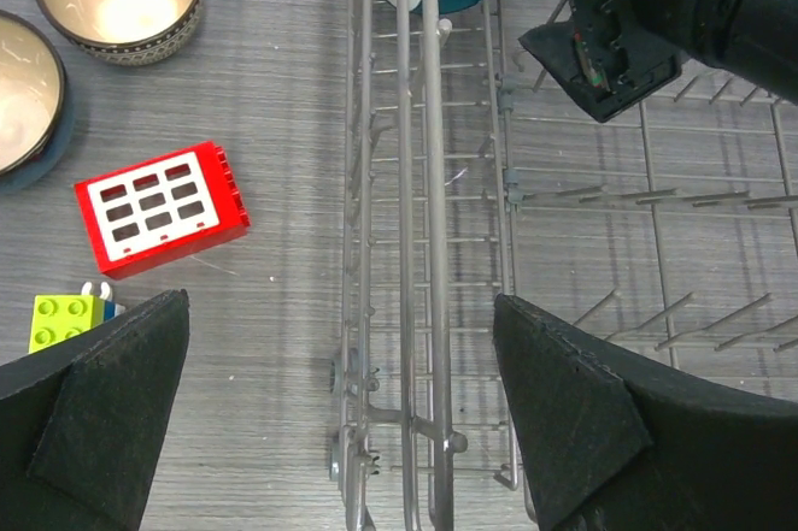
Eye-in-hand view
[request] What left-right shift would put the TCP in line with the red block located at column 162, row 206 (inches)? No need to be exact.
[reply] left by 5
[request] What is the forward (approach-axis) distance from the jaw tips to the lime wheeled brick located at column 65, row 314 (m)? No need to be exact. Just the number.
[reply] 0.07
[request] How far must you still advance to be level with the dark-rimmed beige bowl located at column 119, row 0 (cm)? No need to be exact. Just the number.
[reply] 31
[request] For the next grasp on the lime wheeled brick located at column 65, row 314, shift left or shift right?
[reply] left
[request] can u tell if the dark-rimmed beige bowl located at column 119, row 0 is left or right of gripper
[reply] left
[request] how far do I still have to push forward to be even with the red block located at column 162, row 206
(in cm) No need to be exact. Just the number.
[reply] 16
